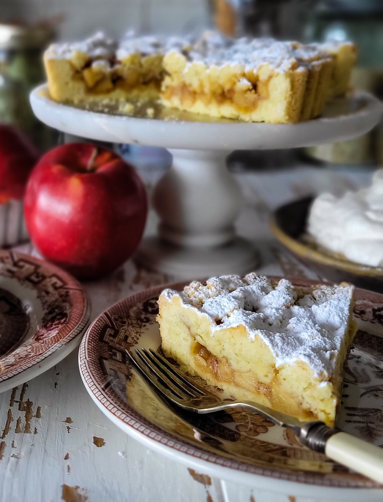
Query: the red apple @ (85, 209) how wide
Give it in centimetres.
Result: 7.8 cm.
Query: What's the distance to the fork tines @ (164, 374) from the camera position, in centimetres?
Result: 40.0 cm.
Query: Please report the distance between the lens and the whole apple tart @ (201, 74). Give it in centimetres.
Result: 51.4 cm.
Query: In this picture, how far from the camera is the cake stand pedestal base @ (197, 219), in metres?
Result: 0.564 m.
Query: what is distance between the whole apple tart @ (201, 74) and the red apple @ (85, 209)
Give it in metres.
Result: 0.112 m.
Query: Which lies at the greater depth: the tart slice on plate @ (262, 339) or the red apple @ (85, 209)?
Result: The red apple.
